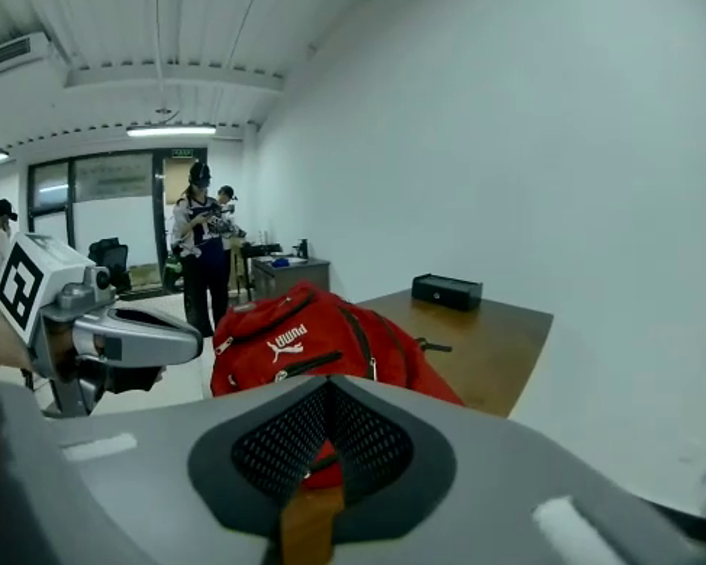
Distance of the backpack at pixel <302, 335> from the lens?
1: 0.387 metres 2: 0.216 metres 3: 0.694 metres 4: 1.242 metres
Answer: 1: 0.387 metres
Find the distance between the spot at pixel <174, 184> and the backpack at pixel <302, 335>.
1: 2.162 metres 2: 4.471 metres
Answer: 2: 4.471 metres
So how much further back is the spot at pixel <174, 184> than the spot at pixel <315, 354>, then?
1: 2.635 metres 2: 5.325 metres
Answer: 1: 2.635 metres
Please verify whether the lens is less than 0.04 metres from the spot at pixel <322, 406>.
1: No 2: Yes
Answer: 1: No
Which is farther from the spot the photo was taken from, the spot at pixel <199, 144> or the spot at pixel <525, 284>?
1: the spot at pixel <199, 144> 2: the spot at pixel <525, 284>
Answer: 1: the spot at pixel <199, 144>
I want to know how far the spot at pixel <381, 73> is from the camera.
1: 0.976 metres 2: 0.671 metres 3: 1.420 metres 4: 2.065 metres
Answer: 1: 0.976 metres
